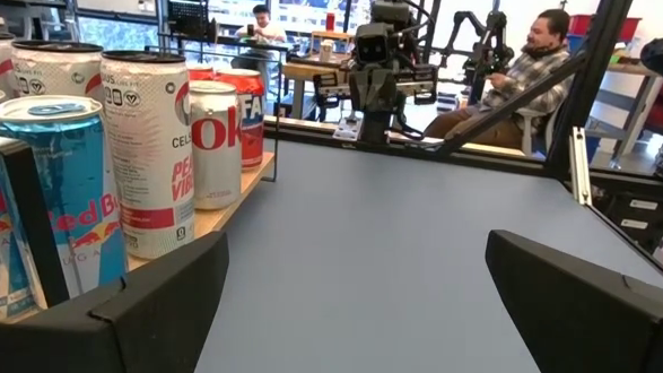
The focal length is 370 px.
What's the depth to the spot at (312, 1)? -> 3.625 m.
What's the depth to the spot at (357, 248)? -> 0.434 m.
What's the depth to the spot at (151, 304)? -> 0.067 m.
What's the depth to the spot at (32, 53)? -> 0.234 m.
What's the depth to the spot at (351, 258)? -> 0.413 m.
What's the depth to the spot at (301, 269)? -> 0.385 m.
